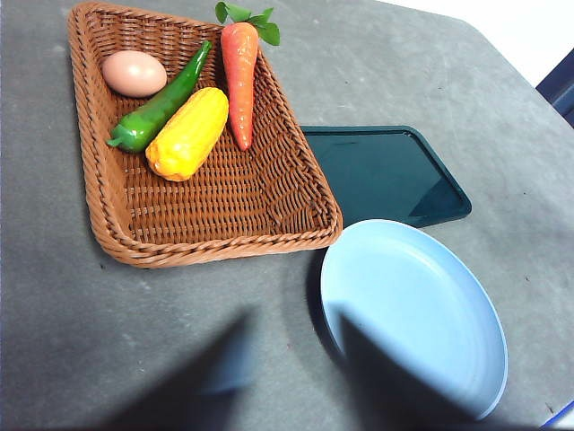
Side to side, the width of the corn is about 4.3 cm.
